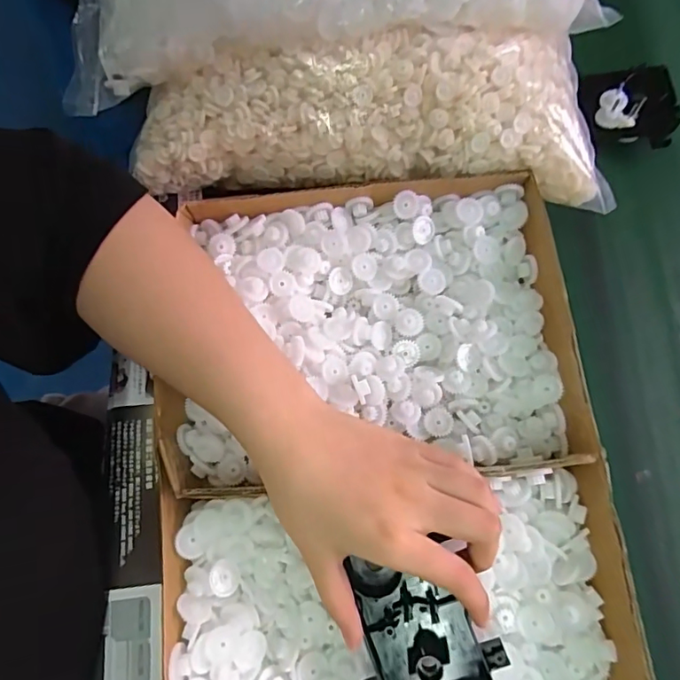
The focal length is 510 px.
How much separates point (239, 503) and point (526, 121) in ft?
1.020

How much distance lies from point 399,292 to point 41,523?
1.047ft

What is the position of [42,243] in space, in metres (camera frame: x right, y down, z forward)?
(-0.170, -0.055, 0.281)

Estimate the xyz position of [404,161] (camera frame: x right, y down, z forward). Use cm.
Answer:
(4.6, -12.7, 36.2)

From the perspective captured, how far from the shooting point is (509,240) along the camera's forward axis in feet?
1.211

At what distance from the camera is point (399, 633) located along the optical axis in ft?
0.982

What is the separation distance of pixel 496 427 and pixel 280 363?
6.20 inches

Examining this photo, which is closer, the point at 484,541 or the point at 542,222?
the point at 484,541

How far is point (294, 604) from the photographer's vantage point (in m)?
0.318

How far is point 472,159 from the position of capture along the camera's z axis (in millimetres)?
357

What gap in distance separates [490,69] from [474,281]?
14.0 centimetres

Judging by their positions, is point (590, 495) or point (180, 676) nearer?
point (180, 676)

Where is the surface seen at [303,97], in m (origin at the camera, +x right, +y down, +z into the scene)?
(-0.024, -0.161, 0.335)

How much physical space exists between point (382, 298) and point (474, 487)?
14.6cm

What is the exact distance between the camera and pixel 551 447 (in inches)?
13.51

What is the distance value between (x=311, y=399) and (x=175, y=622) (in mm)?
157

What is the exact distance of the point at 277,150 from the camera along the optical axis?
356 millimetres

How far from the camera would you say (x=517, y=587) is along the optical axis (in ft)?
1.038

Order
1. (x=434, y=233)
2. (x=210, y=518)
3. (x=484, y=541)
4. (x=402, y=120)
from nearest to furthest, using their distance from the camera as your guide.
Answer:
(x=484, y=541) → (x=210, y=518) → (x=402, y=120) → (x=434, y=233)

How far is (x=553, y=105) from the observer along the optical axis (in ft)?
1.150

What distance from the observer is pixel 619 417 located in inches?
14.93

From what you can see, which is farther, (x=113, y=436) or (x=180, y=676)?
(x=113, y=436)

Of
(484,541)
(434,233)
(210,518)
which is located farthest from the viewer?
(434,233)
